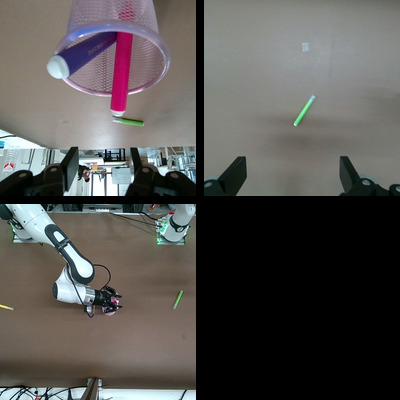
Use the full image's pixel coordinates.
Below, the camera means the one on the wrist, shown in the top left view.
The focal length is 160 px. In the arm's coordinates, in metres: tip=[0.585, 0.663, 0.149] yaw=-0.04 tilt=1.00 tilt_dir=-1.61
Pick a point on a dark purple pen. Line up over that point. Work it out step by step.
Dark purple pen: pixel (86, 52)
Spot straight below the gripper: (106, 45)
Gap right in the image ≈ -0.010 m
Gap up in the image ≈ 0.088 m (measured parallel to the ground, though from here the point appears below the landing spot)
Image right, in the arm's axes = (cos(yaw), sin(yaw)) = (cos(-0.04), sin(-0.04)) = (0.999, -0.040)
Image up, in the arm's axes = (-sin(yaw), cos(yaw)) = (0.040, 0.999)
Move = gap right × image right + gap up × image up = -0.010 × (0.999, -0.040) + 0.088 × (0.040, 0.999) = (-0.006, 0.088) m
New position = tip + move = (0.585, 0.663) + (-0.006, 0.088) = (0.579, 0.751) m
Length of the move = √((-0.006)² + 0.088²) = 0.088 m
Lined up before the move (within 0.02 m)? 0.088 ≥ 0.02, so no
